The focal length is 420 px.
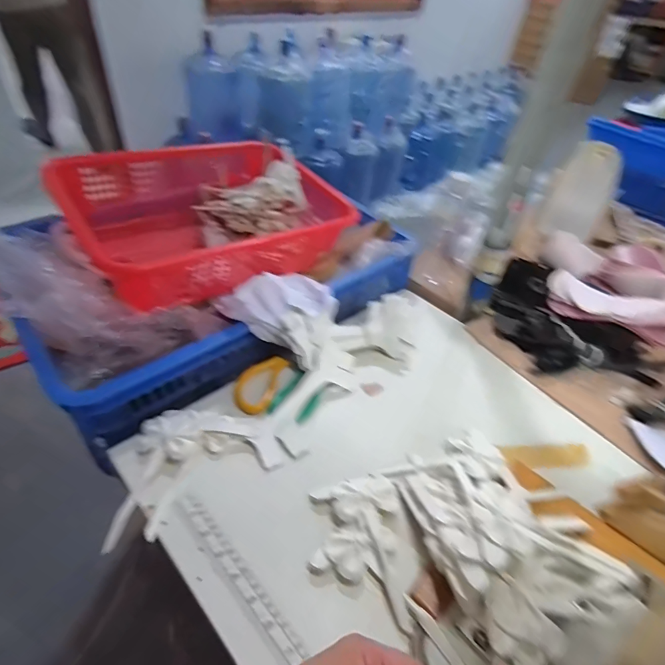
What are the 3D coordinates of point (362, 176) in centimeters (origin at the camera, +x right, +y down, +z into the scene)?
(16.4, -85.9, 233.1)

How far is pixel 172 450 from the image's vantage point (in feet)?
1.52

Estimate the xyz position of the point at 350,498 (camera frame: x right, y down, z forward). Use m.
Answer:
(0.018, 0.173, 0.440)

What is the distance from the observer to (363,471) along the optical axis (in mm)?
496

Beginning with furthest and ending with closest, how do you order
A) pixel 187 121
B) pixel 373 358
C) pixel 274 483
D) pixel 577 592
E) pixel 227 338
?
1. pixel 187 121
2. pixel 373 358
3. pixel 227 338
4. pixel 274 483
5. pixel 577 592

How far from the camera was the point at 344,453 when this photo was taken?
507 mm

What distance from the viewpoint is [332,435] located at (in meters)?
0.52

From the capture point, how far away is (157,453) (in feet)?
1.52

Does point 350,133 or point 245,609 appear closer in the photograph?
point 245,609

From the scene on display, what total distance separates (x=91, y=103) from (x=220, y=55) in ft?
2.65

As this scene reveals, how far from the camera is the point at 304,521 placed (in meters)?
0.44

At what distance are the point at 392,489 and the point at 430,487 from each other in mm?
42

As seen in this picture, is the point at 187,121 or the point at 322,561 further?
the point at 187,121

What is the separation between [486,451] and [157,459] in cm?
36.8

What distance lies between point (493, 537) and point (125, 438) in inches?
15.86

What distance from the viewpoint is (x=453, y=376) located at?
61.2 centimetres

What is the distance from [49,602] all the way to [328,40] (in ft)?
8.33

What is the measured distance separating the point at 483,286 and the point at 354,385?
0.26 meters

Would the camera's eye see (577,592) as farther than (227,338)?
No

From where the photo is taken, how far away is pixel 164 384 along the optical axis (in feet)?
1.71

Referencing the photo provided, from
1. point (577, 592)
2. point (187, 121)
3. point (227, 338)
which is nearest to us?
point (577, 592)

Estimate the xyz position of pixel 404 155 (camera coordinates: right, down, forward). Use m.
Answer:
(0.439, -1.073, 2.562)

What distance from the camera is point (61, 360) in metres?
0.56
